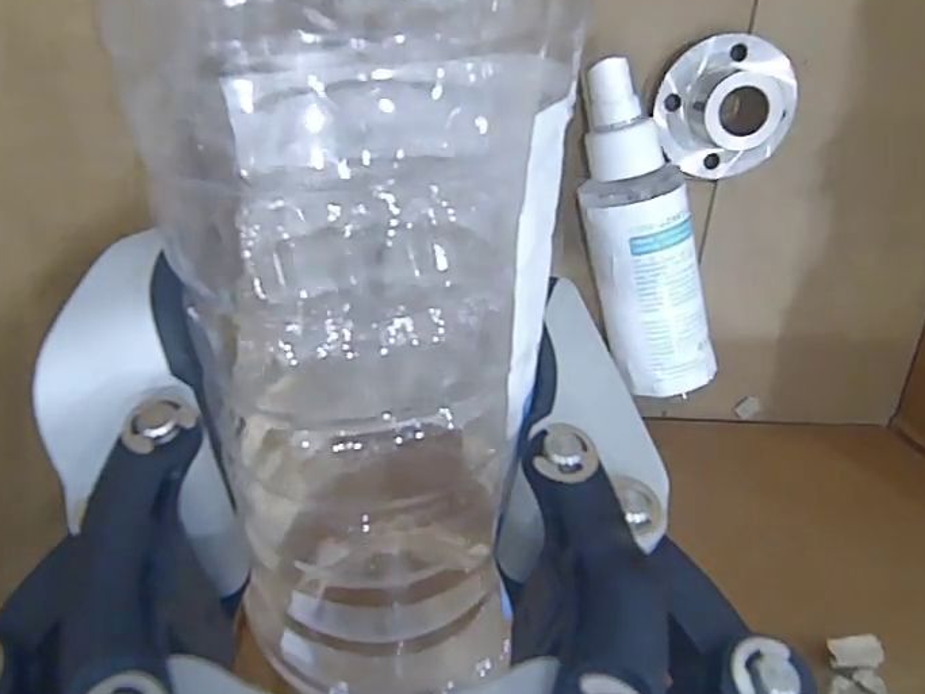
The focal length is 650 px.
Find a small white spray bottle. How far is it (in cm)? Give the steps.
Pixel: (636, 210)
Opposite edges: (610, 58), (667, 395)
Size in the image = sqrt((667 - 610)**2 + (395 - 58)**2) = 342 px
Physical size ~ 14.9 cm
Depth = focal length * physical size / size in the image = 650 * 14.9 / 342 = 28.3 cm
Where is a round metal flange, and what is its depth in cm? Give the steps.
Pixel: (725, 100)
Opposite edges: (657, 124), (795, 85)
Size in the image = sqrt((795 - 657)**2 + (124 - 85)**2) = 143 px
Physical size ~ 5.9 cm
Depth = focal length * physical size / size in the image = 650 * 5.9 / 143 = 26.8 cm
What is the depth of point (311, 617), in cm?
10.9
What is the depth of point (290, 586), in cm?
10.8
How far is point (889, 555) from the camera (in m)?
0.226
